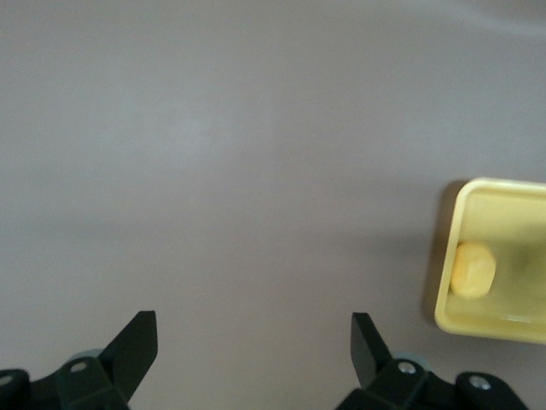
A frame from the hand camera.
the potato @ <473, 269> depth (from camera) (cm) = 52.2
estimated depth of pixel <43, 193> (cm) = 61.0
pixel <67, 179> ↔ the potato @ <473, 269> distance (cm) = 71.7
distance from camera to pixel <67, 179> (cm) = 60.2
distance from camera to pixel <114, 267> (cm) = 62.0
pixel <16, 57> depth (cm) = 57.6
